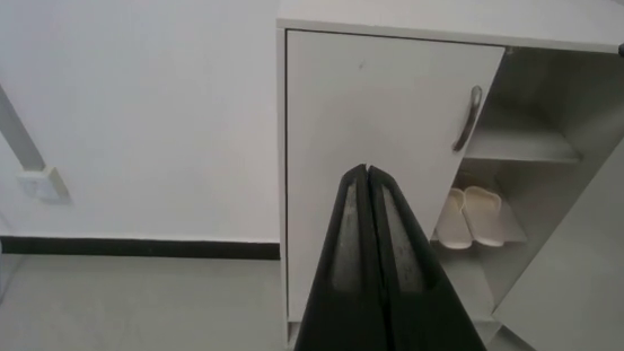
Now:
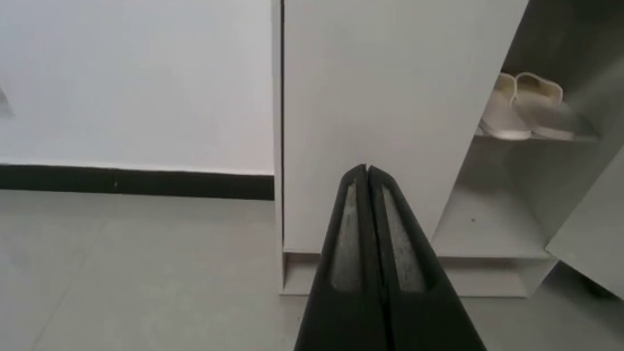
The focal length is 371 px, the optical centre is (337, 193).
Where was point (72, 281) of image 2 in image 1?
[124, 337]
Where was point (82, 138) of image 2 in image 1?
[126, 218]
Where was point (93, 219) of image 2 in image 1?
[134, 281]
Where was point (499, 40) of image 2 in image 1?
[435, 212]
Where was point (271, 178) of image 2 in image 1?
[277, 245]
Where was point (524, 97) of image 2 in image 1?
[471, 205]
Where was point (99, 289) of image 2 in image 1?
[146, 344]
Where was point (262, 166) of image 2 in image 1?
[269, 235]
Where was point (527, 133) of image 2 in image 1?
[469, 243]
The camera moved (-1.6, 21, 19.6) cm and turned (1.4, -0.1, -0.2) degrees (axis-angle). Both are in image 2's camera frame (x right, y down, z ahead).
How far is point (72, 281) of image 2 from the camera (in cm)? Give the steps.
In image 1: (124, 337)
Lens distortion: small
Without the rotation = (124, 337) rotated by (-1.4, 0.1, 0.2) degrees = (122, 347)
Shift in y = 347 − 281 = 66 px
Pixels from centre = 347 − 193 = 154 px
Depth = (focal length × move down − pixels from centre × move ahead) ÷ shift = (371 × 21 − 154 × 19.6) ÷ 66 = (7791 − 3018.4) ÷ 66 = 4772.6 ÷ 66 = 72.3 cm
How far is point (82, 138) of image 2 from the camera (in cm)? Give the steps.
In image 1: (126, 218)
Lens distortion: small
Without the rotation = (126, 218) rotated by (-1.4, 0.1, 0.2) degrees = (126, 226)
Shift in y = 226 − 138 = 88 px
Pixels from centre = 226 − 193 = 33 px
Depth = (focal length × move down − pixels from centre × move ahead) ÷ shift = (371 × 21 − 33 × 19.6) ÷ 88 = (7791 − 646.8) ÷ 88 = 7144.2 ÷ 88 = 81.2 cm
